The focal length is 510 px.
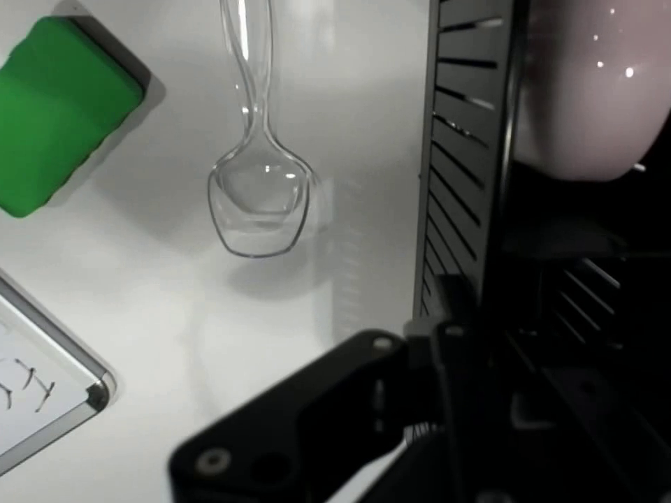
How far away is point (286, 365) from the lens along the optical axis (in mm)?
365

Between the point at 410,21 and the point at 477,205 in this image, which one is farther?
the point at 410,21

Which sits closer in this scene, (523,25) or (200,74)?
(523,25)

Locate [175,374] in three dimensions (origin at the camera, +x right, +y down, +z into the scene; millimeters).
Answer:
(-111, 85, 363)

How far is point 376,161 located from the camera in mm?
311

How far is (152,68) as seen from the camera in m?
0.285

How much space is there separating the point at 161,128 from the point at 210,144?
28 millimetres

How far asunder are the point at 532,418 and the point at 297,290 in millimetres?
247

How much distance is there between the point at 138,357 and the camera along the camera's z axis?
0.356 meters

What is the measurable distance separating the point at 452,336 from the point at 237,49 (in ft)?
0.728

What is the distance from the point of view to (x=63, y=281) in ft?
1.087

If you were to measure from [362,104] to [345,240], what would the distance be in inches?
3.37

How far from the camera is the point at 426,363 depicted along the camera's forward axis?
12.1cm

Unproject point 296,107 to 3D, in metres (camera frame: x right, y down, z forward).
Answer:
(-0.022, -0.083, 0.296)

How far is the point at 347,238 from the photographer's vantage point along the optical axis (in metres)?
0.330

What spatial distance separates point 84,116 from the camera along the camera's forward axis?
0.276 m

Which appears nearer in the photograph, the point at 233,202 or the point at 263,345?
the point at 233,202

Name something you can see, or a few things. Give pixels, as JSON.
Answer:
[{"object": "transparent spoon", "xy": [258, 157]}]
